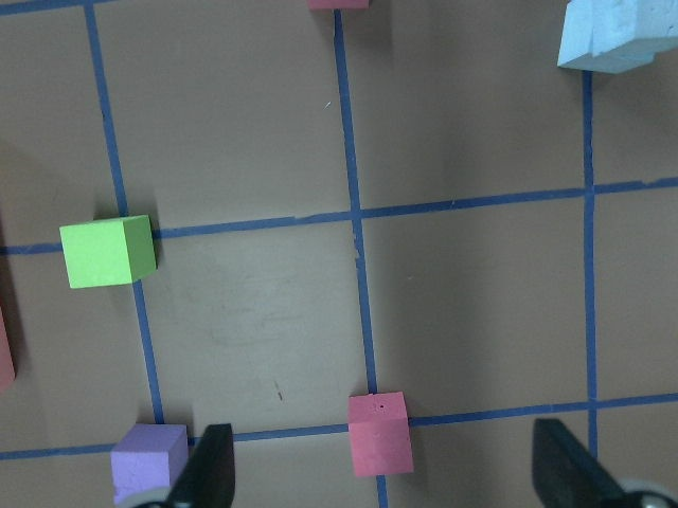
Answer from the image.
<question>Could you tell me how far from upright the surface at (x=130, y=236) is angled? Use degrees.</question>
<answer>2°.</answer>
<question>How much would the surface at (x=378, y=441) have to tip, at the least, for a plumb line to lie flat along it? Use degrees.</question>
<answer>88°.</answer>
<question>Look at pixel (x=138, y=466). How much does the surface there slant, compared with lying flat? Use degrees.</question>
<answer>4°.</answer>
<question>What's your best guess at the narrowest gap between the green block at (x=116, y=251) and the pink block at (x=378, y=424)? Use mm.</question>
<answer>243 mm.</answer>
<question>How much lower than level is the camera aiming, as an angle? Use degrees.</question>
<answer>81°.</answer>
